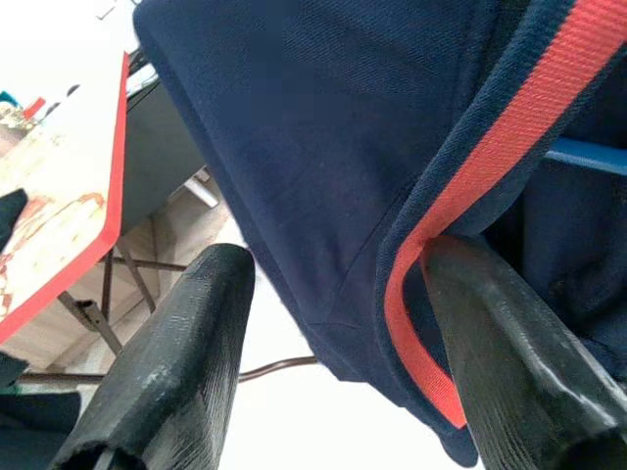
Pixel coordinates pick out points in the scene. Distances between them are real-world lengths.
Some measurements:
Question: Between the point at (x=109, y=225) and the point at (x=290, y=20), how far is it? Answer in a sentence.
Answer: The segment joining the point at (x=290, y=20) and the point at (x=109, y=225) has a length of 13.4 inches.

Question: Between the point at (x=310, y=205) and the point at (x=416, y=36), how far is it? Answer in a sentence.
Answer: The segment joining the point at (x=416, y=36) and the point at (x=310, y=205) has a length of 3.0 inches.

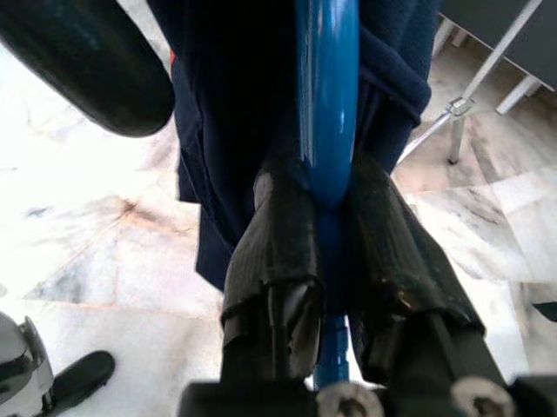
Question: Between the point at (x=10, y=123) and the point at (x=209, y=400), how far is it? Answer in a sentence.
Answer: The segment joining the point at (x=209, y=400) and the point at (x=10, y=123) has a length of 47.6 inches.

Question: Between the point at (x=90, y=92) and the point at (x=164, y=281), how far is it? Answer in a sentence.
Answer: The segment joining the point at (x=164, y=281) and the point at (x=90, y=92) has a length of 31.2 inches.

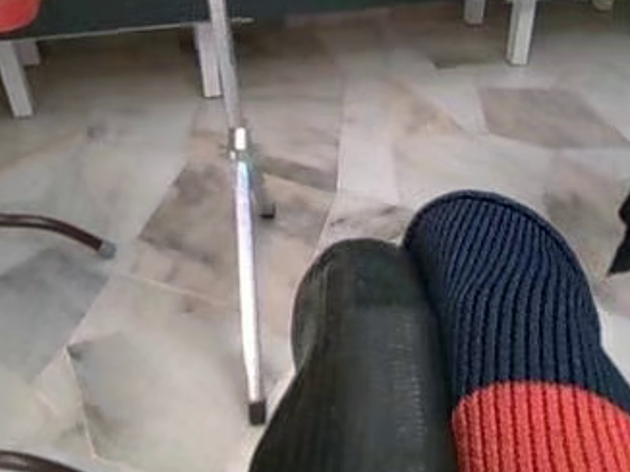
Question: Between the point at (x=89, y=250) and the point at (x=16, y=59), how far is it? Answer in a sentence.
Answer: The segment joining the point at (x=16, y=59) and the point at (x=89, y=250) has a length of 19.9 inches.

Question: Between the point at (x=87, y=434) and the point at (x=151, y=296), how far is it? Answer in a sentence.
Answer: The segment joining the point at (x=151, y=296) and the point at (x=87, y=434) has a length of 10.2 inches.

